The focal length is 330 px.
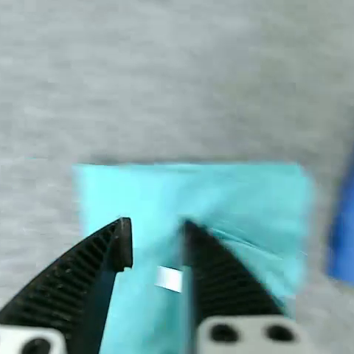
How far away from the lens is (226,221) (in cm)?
25.2

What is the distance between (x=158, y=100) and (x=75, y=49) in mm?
69

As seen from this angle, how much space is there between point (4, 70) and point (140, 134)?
0.10 m

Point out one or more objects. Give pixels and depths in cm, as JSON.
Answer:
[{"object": "teal shirt", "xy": [243, 200], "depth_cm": 25.3}]

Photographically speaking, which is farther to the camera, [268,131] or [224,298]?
[268,131]

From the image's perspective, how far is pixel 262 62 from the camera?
0.848ft

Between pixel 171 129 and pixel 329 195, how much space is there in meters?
0.14

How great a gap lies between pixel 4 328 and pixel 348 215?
258 mm

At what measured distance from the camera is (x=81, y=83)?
0.769 ft

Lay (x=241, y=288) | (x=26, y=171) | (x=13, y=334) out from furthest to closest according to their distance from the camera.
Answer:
(x=26, y=171) > (x=241, y=288) > (x=13, y=334)

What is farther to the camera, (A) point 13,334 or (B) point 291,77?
(B) point 291,77

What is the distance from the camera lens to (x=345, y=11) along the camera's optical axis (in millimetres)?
269

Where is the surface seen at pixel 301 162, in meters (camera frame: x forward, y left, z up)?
(0.277, -0.098, 0.011)

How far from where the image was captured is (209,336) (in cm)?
7.5

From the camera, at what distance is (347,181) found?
280 millimetres

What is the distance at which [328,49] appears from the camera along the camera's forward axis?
0.883 feet

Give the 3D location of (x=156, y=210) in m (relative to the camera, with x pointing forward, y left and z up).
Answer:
(0.245, 0.015, -0.025)

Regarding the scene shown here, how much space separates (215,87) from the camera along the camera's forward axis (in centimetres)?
25.3
